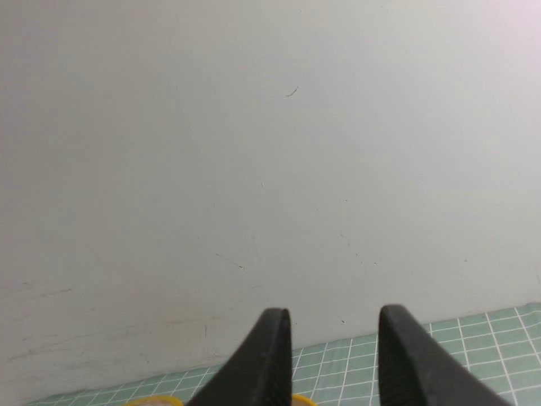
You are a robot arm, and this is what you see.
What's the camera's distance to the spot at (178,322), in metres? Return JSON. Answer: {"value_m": 1.023}
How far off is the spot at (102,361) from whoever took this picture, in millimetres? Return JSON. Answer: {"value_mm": 1102}
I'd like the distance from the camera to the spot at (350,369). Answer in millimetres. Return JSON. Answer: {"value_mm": 843}
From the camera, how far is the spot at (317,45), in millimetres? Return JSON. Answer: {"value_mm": 755}
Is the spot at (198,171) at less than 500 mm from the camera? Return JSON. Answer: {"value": false}
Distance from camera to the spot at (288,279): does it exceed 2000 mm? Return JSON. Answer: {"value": false}
